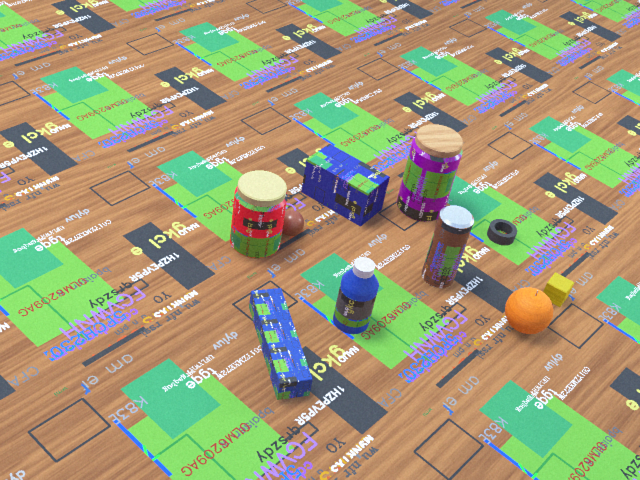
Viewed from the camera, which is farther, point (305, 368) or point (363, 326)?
point (363, 326)

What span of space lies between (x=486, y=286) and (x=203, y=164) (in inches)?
21.08

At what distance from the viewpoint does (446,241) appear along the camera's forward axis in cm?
131.0

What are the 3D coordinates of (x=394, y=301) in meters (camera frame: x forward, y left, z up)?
(1.339, -0.115, -0.095)

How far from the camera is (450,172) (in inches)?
56.34

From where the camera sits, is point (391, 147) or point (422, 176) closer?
point (422, 176)

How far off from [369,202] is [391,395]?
14.53 inches

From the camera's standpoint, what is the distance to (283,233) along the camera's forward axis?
1.406 meters

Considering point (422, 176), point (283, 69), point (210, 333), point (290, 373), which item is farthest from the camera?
point (283, 69)

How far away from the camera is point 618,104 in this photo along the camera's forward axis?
1916 millimetres

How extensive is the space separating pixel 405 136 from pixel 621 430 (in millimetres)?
719

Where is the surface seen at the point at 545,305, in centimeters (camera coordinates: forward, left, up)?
(129.1, -33.7, -9.8)

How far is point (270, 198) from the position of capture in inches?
50.80

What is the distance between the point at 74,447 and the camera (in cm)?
106.2

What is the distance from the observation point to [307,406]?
1162 mm

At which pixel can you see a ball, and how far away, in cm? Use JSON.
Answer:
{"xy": [292, 223], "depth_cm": 138.9}

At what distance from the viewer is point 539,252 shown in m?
1.483

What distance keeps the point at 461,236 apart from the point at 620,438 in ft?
1.187
